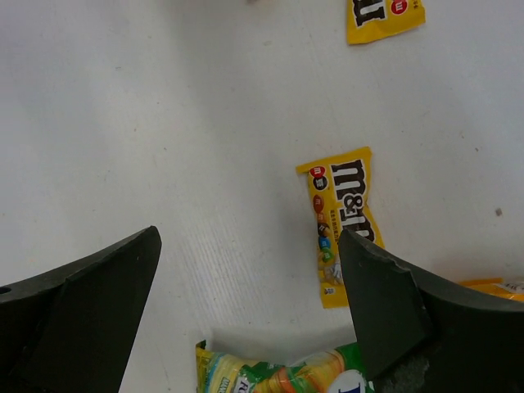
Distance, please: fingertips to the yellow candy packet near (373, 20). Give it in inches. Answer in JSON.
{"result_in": 9.4}
